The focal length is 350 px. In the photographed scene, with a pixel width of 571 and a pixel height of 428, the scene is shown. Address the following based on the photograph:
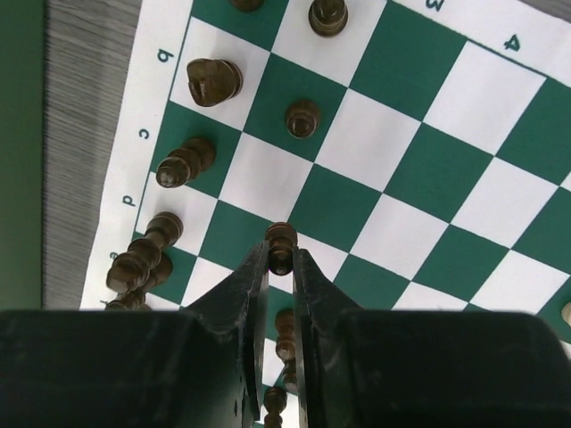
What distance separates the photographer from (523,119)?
0.499ft

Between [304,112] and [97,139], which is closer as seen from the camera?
[304,112]

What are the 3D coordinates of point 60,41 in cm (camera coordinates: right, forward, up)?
(-10.2, 15.5, 7.7)

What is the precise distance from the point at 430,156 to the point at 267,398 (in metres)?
0.177

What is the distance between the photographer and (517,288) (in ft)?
0.608

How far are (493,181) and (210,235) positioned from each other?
0.143 meters

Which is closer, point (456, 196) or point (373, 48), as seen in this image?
point (373, 48)

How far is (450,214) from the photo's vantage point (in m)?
0.171

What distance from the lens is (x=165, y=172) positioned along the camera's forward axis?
13.3 cm

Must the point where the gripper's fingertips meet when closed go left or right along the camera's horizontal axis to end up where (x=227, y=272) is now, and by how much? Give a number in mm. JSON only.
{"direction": "left", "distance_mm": 30}

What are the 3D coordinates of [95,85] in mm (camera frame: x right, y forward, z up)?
(-89, 161, 60)

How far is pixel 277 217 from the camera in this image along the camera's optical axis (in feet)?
0.589

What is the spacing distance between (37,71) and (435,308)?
0.234m

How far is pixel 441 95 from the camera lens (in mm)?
151

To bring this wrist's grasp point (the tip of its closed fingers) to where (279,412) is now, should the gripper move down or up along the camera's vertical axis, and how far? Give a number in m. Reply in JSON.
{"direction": "down", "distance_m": 0.106}

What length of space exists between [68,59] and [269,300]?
156 millimetres

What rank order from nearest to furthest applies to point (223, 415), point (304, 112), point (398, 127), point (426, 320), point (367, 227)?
point (426, 320) < point (223, 415) < point (304, 112) < point (398, 127) < point (367, 227)

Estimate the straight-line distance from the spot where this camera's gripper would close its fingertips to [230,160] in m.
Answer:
0.054

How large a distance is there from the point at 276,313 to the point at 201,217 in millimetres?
71

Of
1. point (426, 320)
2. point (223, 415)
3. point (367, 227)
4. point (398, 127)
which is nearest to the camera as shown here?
point (426, 320)

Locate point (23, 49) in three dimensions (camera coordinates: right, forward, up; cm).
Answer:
(-11.0, 14.4, 6.8)

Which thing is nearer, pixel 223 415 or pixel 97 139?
pixel 223 415

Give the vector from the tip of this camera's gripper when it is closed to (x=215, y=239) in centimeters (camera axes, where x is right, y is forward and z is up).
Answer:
(-3.5, 3.8, 0.4)

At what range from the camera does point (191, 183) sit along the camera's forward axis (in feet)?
0.576

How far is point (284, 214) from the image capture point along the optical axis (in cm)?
17.8

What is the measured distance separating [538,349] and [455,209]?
0.494 feet

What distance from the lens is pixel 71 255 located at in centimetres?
20.0
